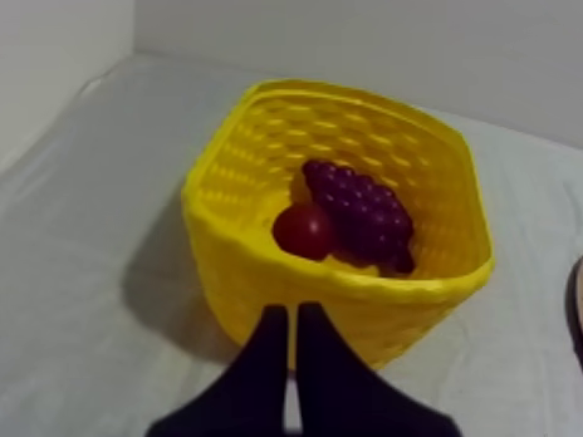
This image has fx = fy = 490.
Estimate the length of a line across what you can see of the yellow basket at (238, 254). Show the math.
Actual size ≈ 19.0 cm
Opposite edges: (182, 195), (493, 250)
Size in the image = √((493 − 182)² + (250 − 195)²) = 316 px
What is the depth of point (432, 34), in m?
0.623
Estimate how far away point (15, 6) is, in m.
0.420
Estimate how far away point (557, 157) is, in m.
0.597
